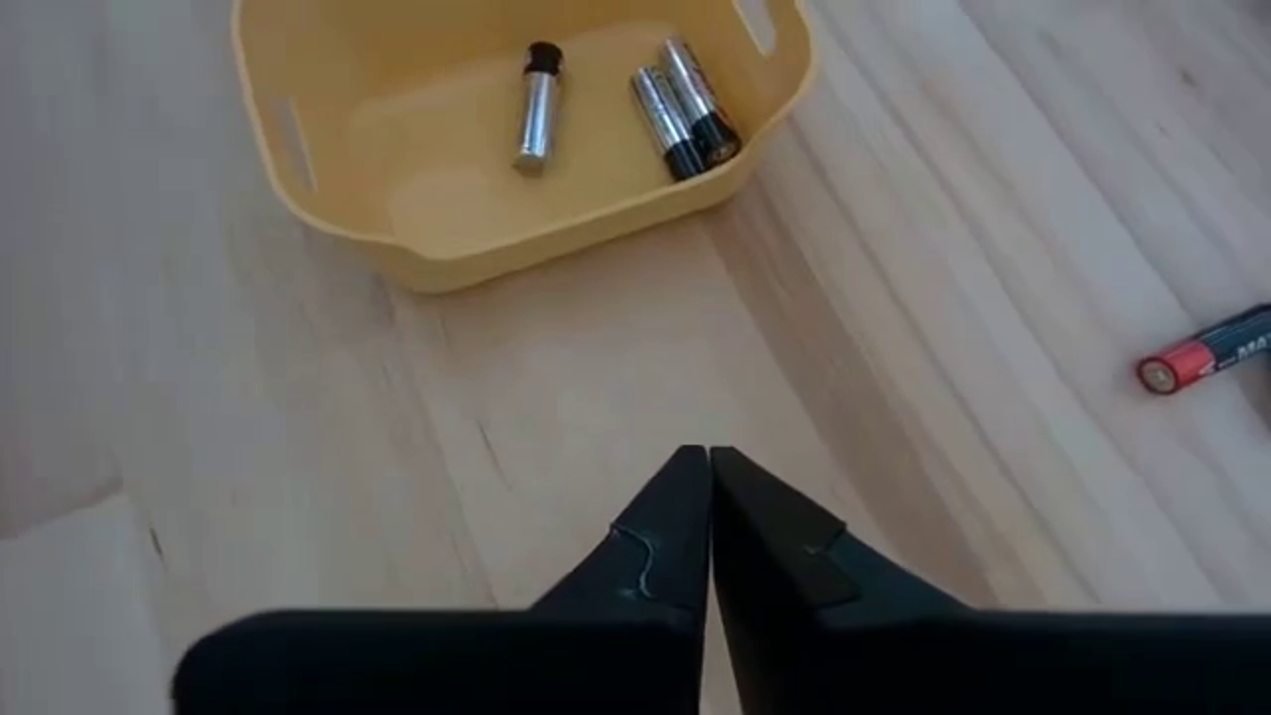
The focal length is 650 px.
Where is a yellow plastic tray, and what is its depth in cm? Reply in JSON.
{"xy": [382, 78], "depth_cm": 23.1}
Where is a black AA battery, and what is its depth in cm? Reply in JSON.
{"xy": [1234, 340], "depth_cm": 21.0}
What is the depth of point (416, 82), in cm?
23.7
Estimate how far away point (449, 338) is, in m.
0.214
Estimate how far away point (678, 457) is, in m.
0.100
